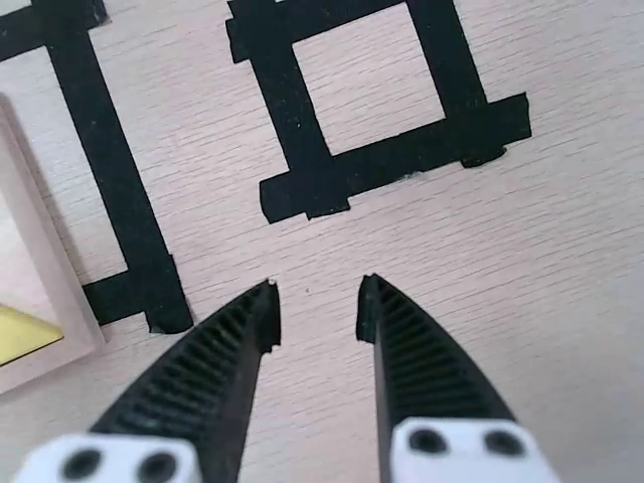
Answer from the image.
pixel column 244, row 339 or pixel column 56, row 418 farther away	pixel column 56, row 418
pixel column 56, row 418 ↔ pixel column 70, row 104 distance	0.134 m
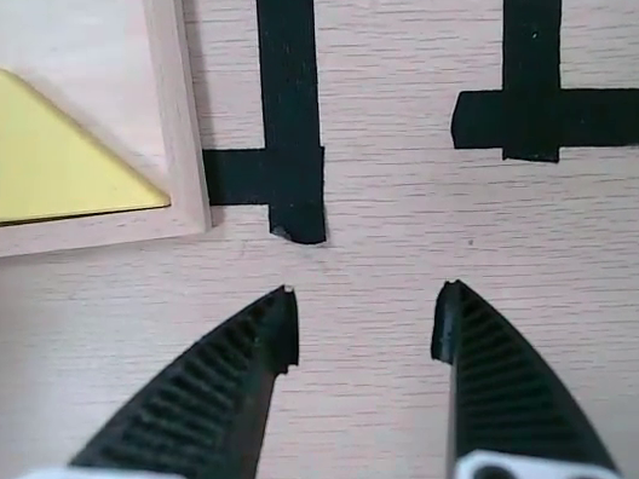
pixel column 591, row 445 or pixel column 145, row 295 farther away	pixel column 145, row 295
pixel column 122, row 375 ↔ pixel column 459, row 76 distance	0.154 m
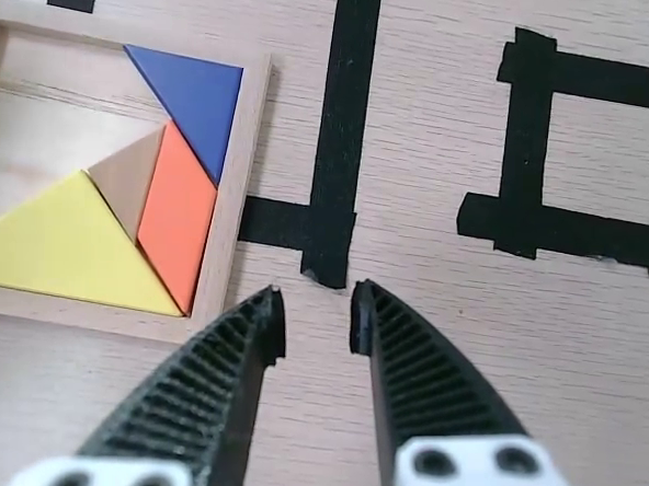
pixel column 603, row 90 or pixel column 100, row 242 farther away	pixel column 603, row 90
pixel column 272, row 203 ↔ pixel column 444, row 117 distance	0.082 m
